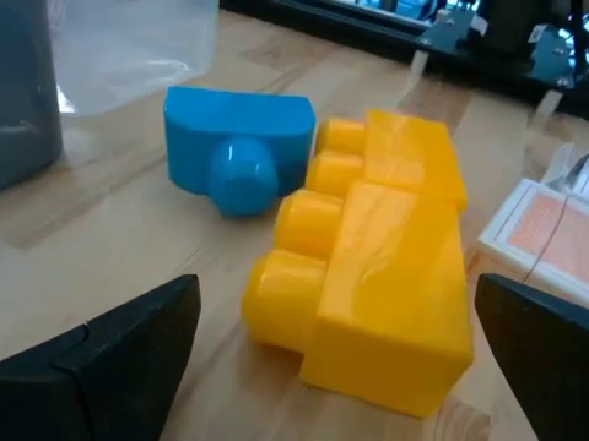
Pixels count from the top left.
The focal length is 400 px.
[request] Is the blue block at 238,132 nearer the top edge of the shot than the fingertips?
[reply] Yes.
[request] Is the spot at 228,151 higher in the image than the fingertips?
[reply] Yes.
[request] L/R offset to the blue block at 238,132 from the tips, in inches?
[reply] Something like 1.5 inches to the left.
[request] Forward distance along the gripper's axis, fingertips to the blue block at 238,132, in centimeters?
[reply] Around 6.0 centimeters to go.
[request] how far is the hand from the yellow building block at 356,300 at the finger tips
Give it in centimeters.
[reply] Approximately 1.2 centimeters.
